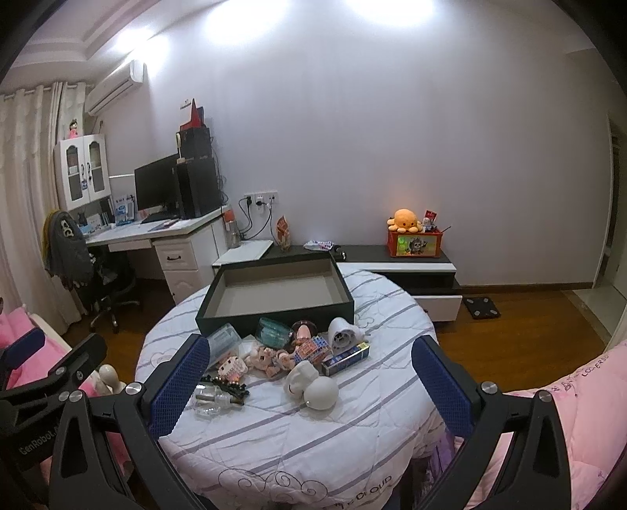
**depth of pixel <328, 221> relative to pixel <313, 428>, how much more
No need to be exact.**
1.3 meters

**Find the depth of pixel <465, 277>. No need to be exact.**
1.5 meters

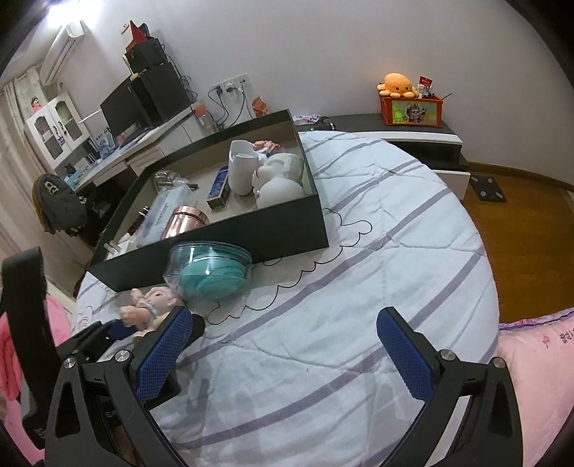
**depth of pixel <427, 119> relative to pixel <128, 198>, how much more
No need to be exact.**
0.5 meters

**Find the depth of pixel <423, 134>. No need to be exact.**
0.8 meters

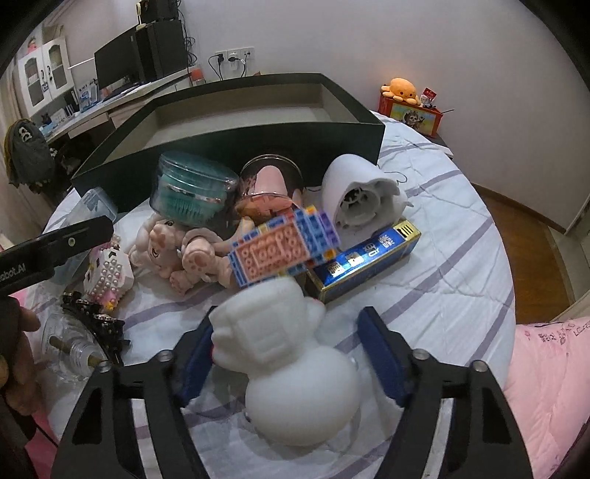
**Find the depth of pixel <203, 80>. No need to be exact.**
1.0 meters

